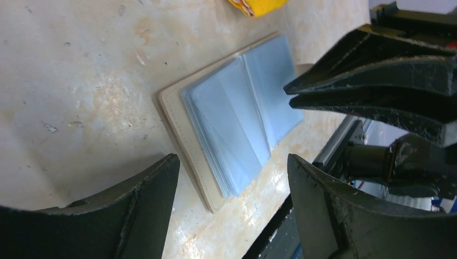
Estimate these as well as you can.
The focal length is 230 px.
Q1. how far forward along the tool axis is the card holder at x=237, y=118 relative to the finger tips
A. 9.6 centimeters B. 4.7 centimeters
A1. B

